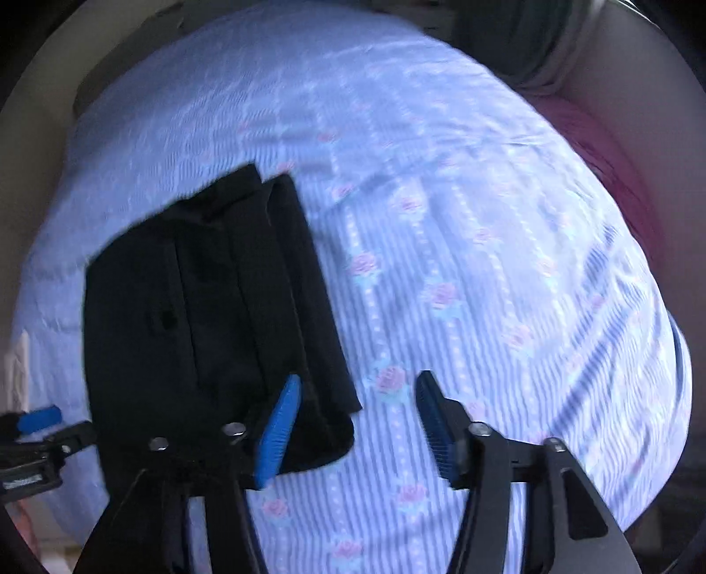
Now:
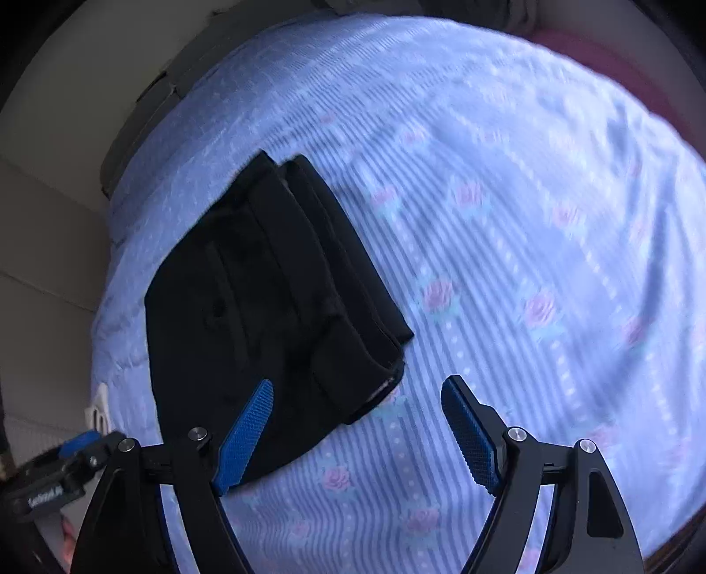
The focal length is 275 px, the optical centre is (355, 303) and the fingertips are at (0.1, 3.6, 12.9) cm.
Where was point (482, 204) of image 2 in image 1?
[453, 307]
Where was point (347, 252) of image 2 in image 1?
[315, 309]
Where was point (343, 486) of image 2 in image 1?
[282, 514]
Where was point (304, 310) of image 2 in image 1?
[267, 364]
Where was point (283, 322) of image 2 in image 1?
[241, 368]
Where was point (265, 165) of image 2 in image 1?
[252, 185]
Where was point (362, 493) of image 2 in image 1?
[298, 522]
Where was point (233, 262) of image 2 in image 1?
[191, 275]
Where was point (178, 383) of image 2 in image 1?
[114, 378]
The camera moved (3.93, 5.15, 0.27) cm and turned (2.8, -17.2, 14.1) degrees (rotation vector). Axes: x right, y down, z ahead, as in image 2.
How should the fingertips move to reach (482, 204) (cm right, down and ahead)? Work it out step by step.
Match in image 1: (453, 307)
Lens distortion: too large to triangulate
Estimated depth: about 15.7 cm
Right of the camera: about 8.3 cm
Down from the camera: about -6.4 cm
Offset = (right, down, depth) - fingertips = (8.3, -6.4, 15.7) - (0.1, 3.6, 12.9) = (8.2, -10.0, 2.8) cm
Would closing now pinch that exact spot? no
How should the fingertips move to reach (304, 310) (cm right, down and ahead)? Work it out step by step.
Match in image 1: (267, 364)
Lens distortion: small
Without the rotation = (267, 364) rotated by (-2.8, 17.2, -14.1) degrees = (369, 385)
Disparity in y = 385 - 310 = 75 px
Pixels from centre = 385 - 303 = 82 px
Depth = (focal length * move down - pixels from centre * move ahead) / disparity = (275 * 5.15 - 82 * 0.27) / 75 = (1416.25 - 22.14) / 75 = 1394.11 / 75 = 18.6 cm
Right of the camera = (x - centre x) * depth / focal length = (304 - 355) * 18.6 / 275 = -3.4 cm
Down from the camera = (y - centre y) * depth / focal length = (310 - 303) * 18.6 / 275 = 0.5 cm
Offset = (right, down, depth) - fingertips = (-3.4, 0.5, 18.6) - (0.1, 3.6, 12.9) = (-3.5, -3.1, 5.7) cm
Would closing now pinch that exact spot? no
